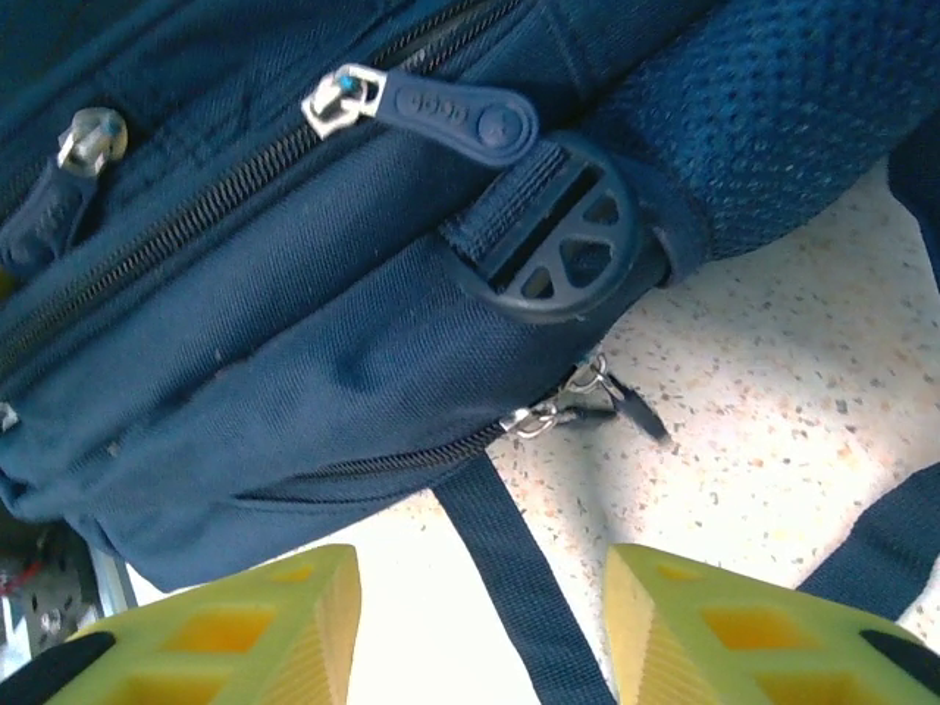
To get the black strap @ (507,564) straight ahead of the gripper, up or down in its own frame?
Move down.
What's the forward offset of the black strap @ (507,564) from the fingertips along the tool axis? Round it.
7 centimetres from the fingertips.
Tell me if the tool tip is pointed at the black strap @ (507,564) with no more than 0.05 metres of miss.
No.
